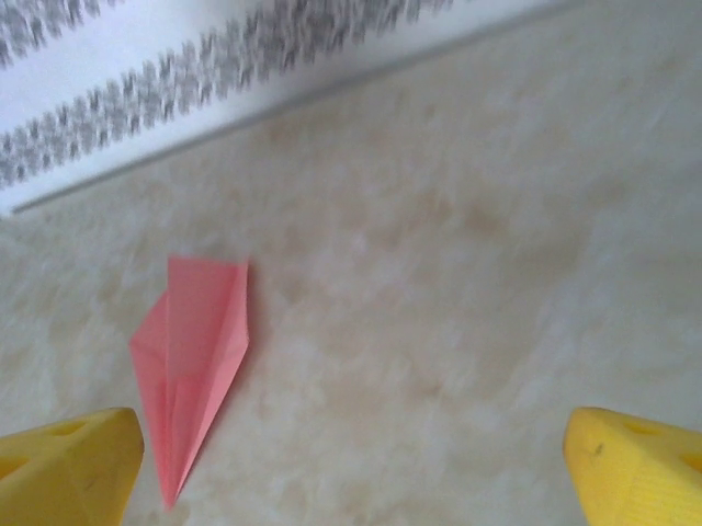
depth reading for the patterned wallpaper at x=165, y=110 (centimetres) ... 53.8
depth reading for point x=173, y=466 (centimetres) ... 33.0
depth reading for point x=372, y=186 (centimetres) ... 39.4
